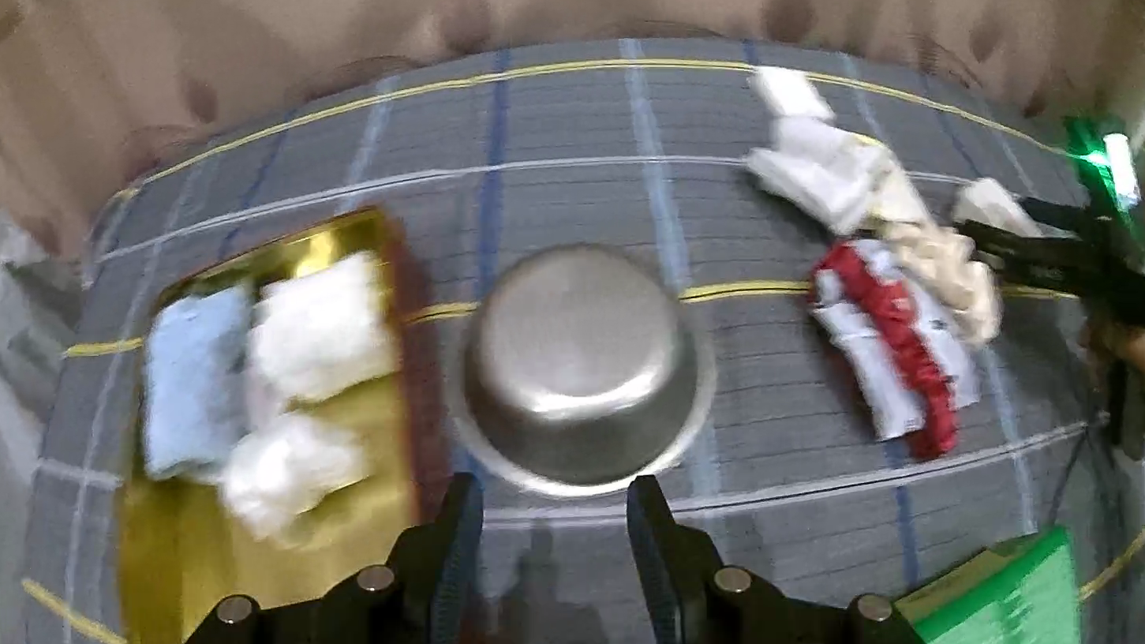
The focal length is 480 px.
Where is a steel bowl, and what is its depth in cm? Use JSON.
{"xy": [585, 379], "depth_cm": 18.9}
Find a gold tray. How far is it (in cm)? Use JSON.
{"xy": [186, 554], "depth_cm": 19.8}
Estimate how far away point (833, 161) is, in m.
0.235
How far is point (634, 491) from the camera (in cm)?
11.4
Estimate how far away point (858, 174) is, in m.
0.221
